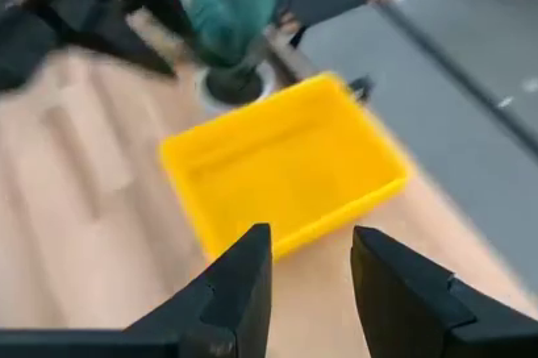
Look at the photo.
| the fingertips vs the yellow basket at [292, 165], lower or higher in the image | lower |
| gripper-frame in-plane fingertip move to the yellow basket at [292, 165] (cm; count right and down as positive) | [0.4, 8.3] |
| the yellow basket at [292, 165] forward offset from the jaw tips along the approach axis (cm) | 27.2 |
